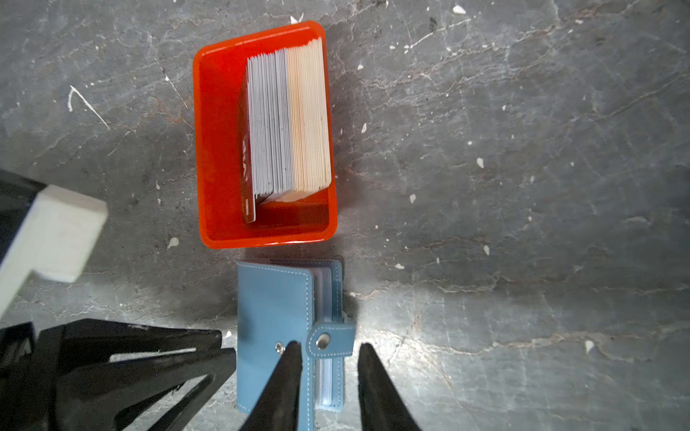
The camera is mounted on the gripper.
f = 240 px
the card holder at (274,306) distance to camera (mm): 169
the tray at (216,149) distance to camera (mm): 180
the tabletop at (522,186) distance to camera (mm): 163
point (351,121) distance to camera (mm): 188
